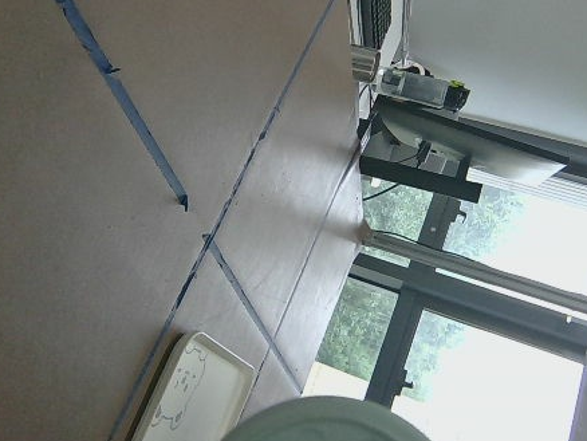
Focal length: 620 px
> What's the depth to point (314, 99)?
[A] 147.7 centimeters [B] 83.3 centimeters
[B]
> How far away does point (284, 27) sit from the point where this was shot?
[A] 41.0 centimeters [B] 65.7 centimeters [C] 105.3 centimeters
[B]
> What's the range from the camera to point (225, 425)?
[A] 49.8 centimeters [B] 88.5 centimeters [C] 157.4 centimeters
[B]
